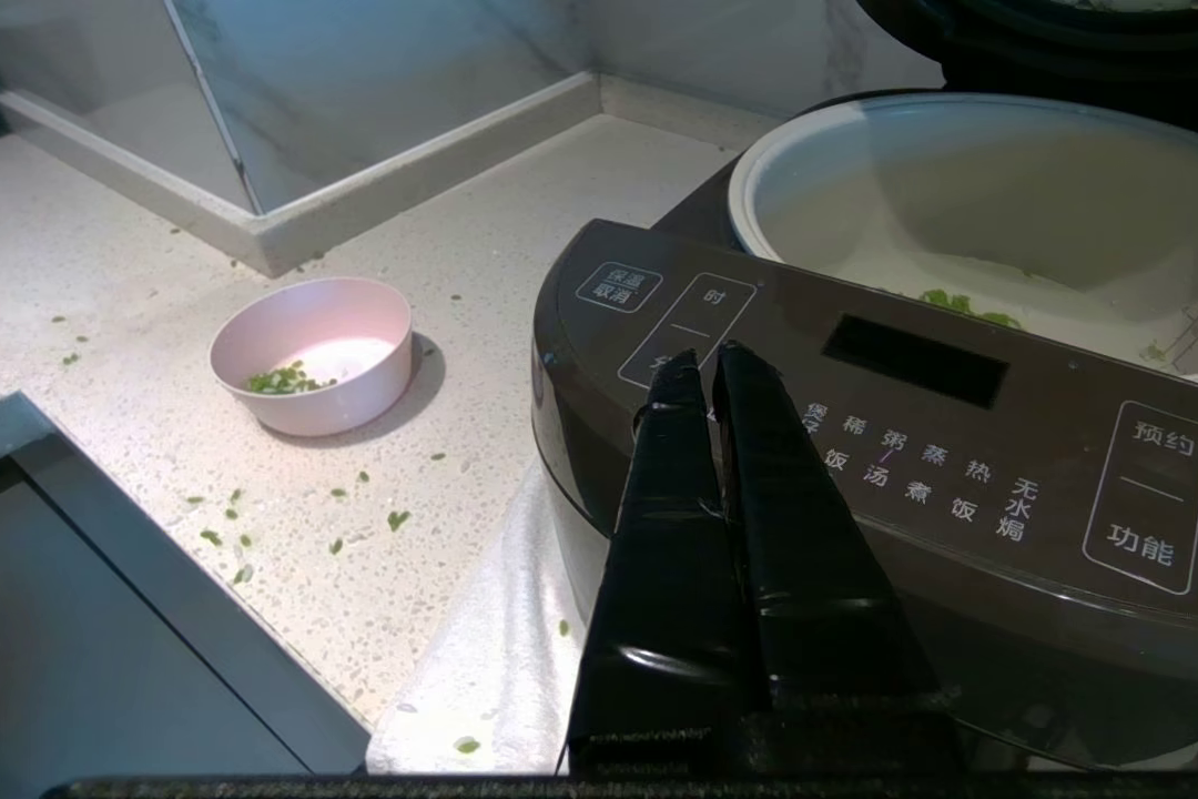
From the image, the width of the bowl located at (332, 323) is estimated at 4.7 inches.
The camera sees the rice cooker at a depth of 15.9 inches.
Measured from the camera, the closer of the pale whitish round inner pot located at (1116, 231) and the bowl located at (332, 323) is the pale whitish round inner pot.
